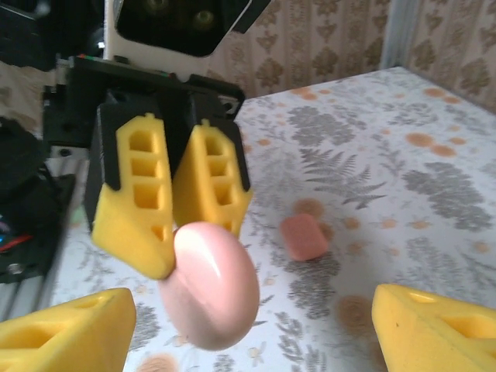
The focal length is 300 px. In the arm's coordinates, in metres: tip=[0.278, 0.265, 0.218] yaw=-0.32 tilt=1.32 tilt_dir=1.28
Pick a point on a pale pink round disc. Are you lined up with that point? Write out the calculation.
Pale pink round disc: at (211, 294)
Going straight down, the gripper lands at: (257, 320)
Error right in the image ≈ -0.015 m
Error up in the image ≈ 0.007 m
Image right, in the arm's axes = (cos(yaw), sin(yaw)) = (cos(-0.32), sin(-0.32)) = (0.949, -0.315)
Image up, in the arm's axes = (-sin(yaw), cos(yaw)) = (0.315, 0.949)
Move = error right · image right + error up · image up = -0.015 · (0.949, -0.315) + 0.007 · (0.315, 0.949) = (-0.012, 0.011) m
Goal = tip + move = (0.278, 0.265) + (-0.012, 0.011) = (0.266, 0.276) m
Distance to move = √((-0.012)² + 0.011²) = 0.016 m
Lined up (within 0.02 m)? 0.016 < 0.02, so yes
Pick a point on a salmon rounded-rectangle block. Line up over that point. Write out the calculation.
Salmon rounded-rectangle block: at (305, 242)
Going straight down, the gripper lands at: (257, 320)
Error right in the image ≈ 0.046 m
Error up in the image ≈ 0.171 m
Image right, in the arm's axes = (cos(yaw), sin(yaw)) = (cos(-0.32), sin(-0.32)) = (0.949, -0.315)
Image up, in the arm's axes = (-sin(yaw), cos(yaw)) = (0.315, 0.949)
Move = error right · image right + error up · image up = 0.046 · (0.949, -0.315) + 0.171 · (0.315, 0.949) = (0.098, 0.148) m
Goal = tip + move = (0.278, 0.265) + (0.098, 0.148) = (0.376, 0.413) m
Distance to move = √(0.098² + 0.148²) = 0.178 m
Lined up to begin with (within 0.02 m)? 0.178 ≥ 0.02, so no
